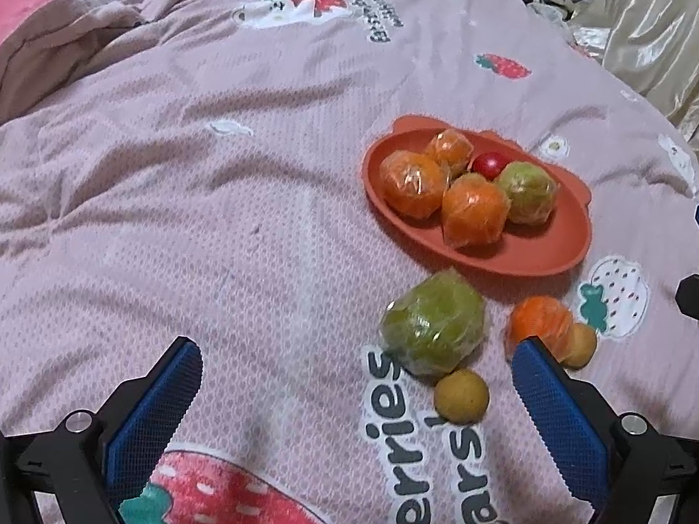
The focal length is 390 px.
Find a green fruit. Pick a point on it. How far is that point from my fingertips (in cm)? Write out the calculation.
Where the fingertips would meet: pixel (354, 338), depth ≈ 13.1 cm
Green fruit: pixel (434, 325), depth ≈ 16.3 cm
Ahead = object depth − fingertip depth = 16.3 − 13.1 = 3.2 cm
Right of the fingertips ≈ 3.5 cm
Down from the fingertips ≈ 0.3 cm
Distance = √(ahead² + right² + down²) = √(3.2² + 3.5² + 0.3²) = 4.8 cm
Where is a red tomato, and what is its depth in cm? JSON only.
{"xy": [489, 163], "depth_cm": 26.1}
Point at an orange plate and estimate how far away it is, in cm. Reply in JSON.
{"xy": [552, 248], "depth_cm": 23.3}
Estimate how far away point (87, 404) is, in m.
0.131
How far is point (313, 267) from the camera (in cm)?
20.0
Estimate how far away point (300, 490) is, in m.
0.133
